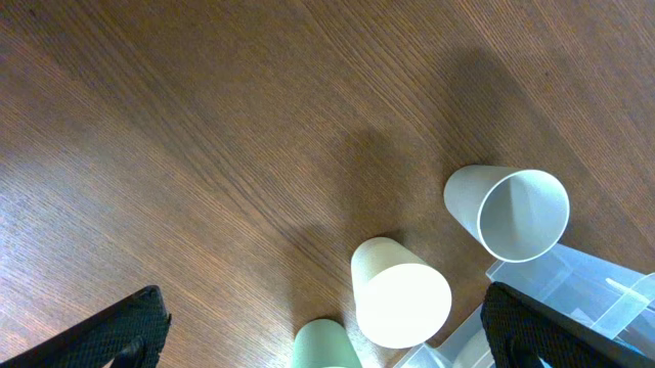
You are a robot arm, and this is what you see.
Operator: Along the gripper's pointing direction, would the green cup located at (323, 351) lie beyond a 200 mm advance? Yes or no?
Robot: no
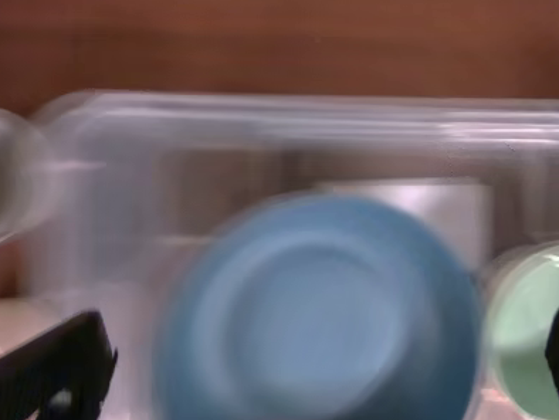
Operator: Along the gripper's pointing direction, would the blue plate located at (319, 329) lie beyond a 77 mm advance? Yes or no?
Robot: yes
